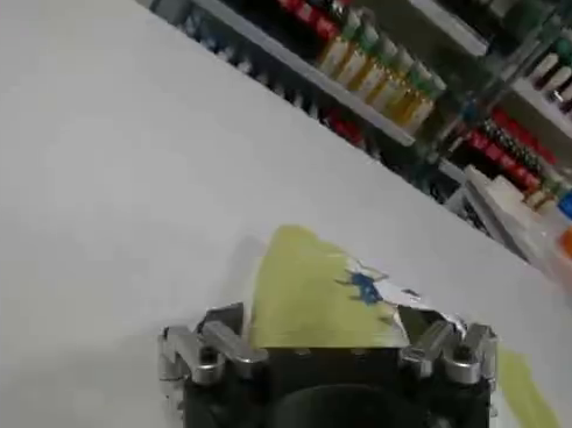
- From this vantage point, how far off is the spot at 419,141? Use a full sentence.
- In camera coordinates, the spot at 419,141 has a depth of 53 inches.
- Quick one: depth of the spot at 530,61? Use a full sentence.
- The spot at 530,61 appears at a camera distance of 44 inches.
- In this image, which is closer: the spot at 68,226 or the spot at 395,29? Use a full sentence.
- When the spot at 68,226 and the spot at 395,29 are compared by distance to the camera, the closer is the spot at 68,226.
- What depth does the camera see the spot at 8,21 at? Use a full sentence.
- Judging by eye, the spot at 8,21 is 13 inches from the camera.
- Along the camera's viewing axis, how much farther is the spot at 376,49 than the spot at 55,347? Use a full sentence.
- Measured from the camera, the spot at 376,49 sits behind the spot at 55,347 by 43 inches.
